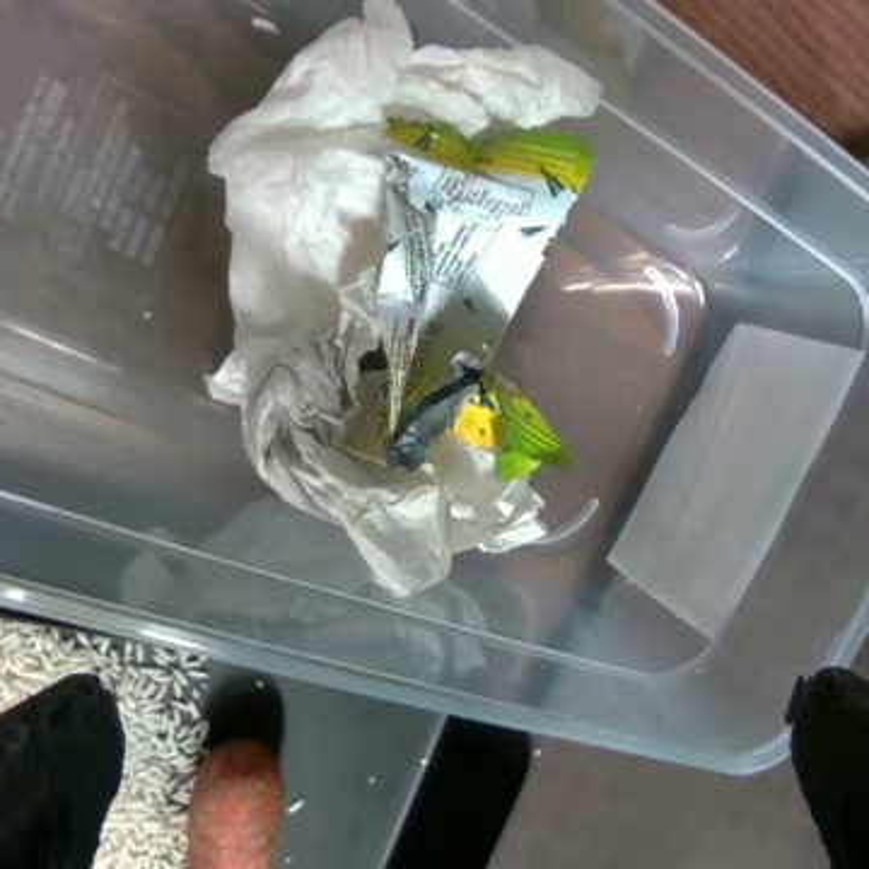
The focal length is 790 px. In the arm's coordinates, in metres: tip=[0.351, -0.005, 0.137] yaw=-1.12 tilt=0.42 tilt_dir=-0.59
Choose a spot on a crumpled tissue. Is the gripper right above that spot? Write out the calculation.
Crumpled tissue: pixel (295, 230)
Where the gripper would land: (299, 485)
Offset right in the image ≈ 0.004 m
Offset up in the image ≈ 0.057 m
Image right, in the arm's axes = (cos(yaw), sin(yaw)) = (cos(-1.12), sin(-1.12)) = (0.436, -0.900)
Image up, in the arm's axes = (-sin(yaw), cos(yaw)) = (0.900, 0.436)
Move = offset right · image right + offset up · image up = 0.004 · (0.436, -0.900) + 0.057 · (0.900, 0.436) = (0.053, 0.021) m
New position = tip + move = (0.351, -0.005) + (0.053, 0.021) = (0.404, 0.016) m
Distance to move = √(0.053² + 0.021²) = 0.057 m
Lined up (within 0.02 m)? 0.057 ≥ 0.02, so no
